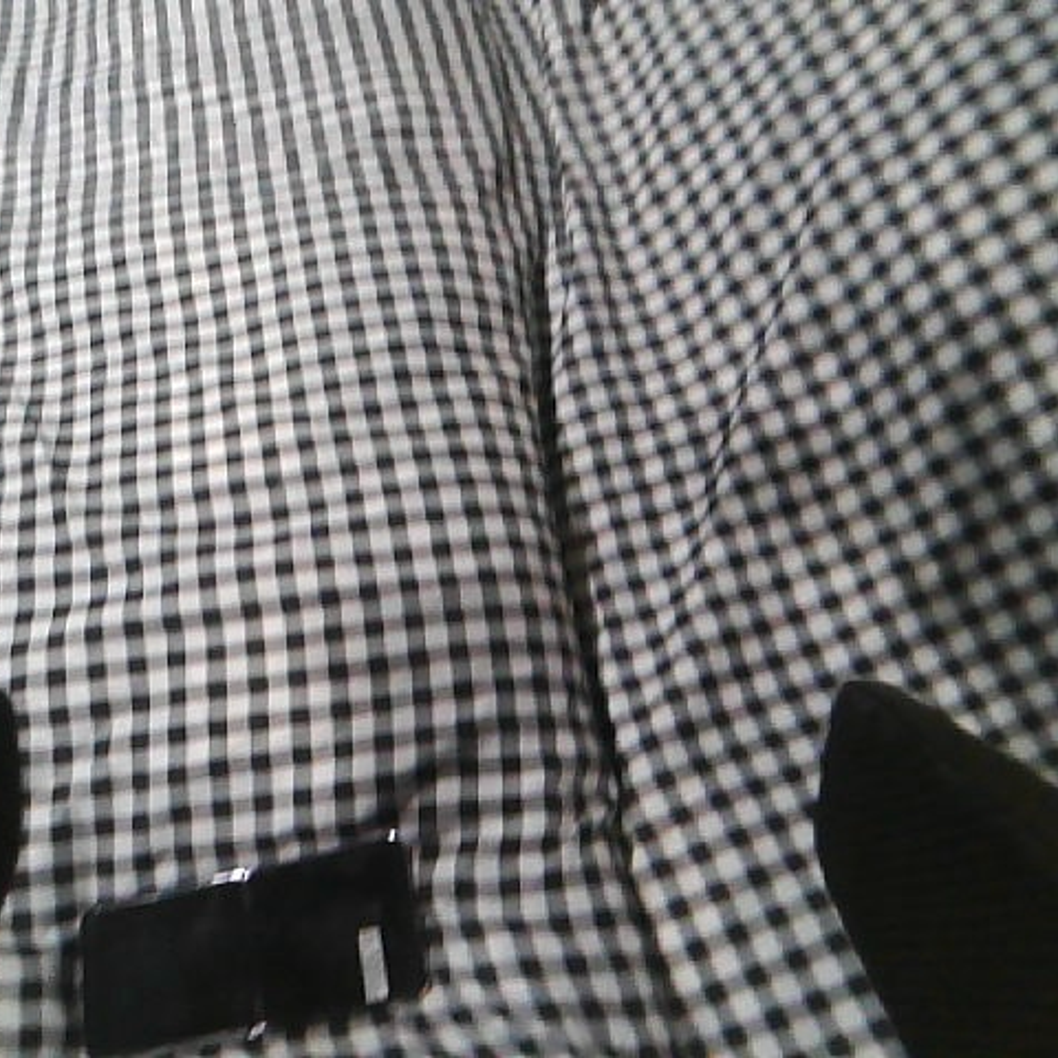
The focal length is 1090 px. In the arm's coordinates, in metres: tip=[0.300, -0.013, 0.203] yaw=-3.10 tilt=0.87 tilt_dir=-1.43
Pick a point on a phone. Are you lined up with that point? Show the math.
Phone: pixel (247, 964)
Going straight down, the gripper lands at: (519, 1007)
Error right in the picture ≈ -0.121 m
Error up in the picture ≈ 0.015 m
Picture right, in the arm's axes = (cos(yaw), sin(yaw)) = (cos(-3.10), sin(-3.10)) = (-0.999, -0.042)
Picture up, in the arm's axes = (-sin(yaw), cos(yaw)) = (0.042, -0.999)
Move = error right × picture right + error up × picture up = -0.121 × (-0.999, -0.042) + 0.015 × (0.042, -0.999) = (0.122, -0.010) m
Target = tip + move = (0.300, -0.013) + (0.122, -0.010) = (0.422, -0.023) m
Length of the move = √(0.122² + (-0.010)²) = 0.122 m
Lined up (within 0.02 m)? 0.122 ≥ 0.02, so no
